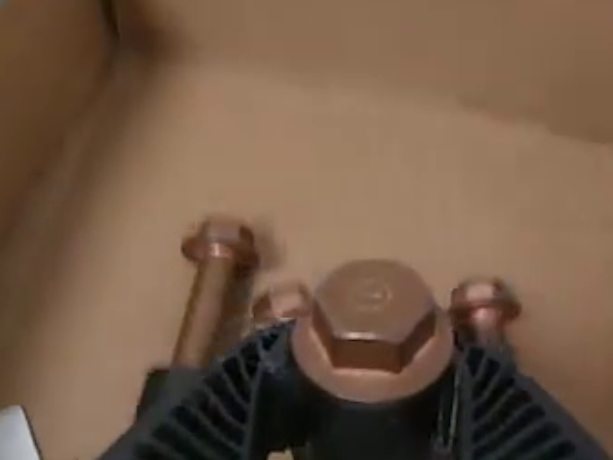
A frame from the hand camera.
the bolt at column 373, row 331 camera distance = 11.3 centimetres.
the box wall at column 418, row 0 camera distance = 24.2 centimetres.
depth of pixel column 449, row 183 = 26.4 centimetres.
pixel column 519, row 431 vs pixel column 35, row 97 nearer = Pixel column 519, row 431.
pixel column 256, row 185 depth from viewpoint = 25.5 centimetres.
